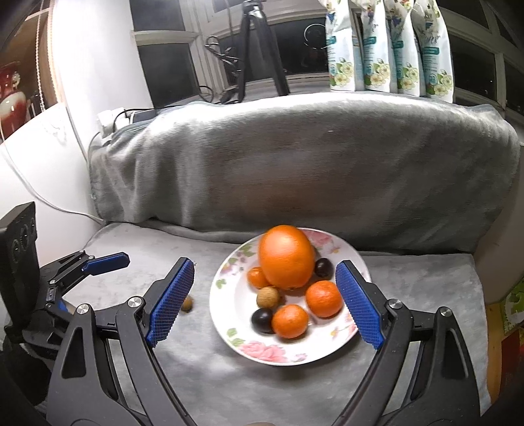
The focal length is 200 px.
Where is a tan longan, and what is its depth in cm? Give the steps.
Position in the image: (267, 297)
Edges: (256, 297), (281, 297)
Size in pixels = 281 - 256 = 25 px
True size ≈ 2.7 cm
Depth = focal length · true size / size in pixels = 200 · 2.7 / 25 = 21.6 cm
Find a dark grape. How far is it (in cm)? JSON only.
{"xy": [262, 320], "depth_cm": 18.3}
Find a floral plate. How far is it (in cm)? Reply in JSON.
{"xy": [225, 328], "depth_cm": 18.0}
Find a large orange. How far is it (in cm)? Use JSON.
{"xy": [285, 257], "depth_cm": 20.3}
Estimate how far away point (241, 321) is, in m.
0.196
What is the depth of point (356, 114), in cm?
15.9
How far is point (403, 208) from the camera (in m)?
0.192
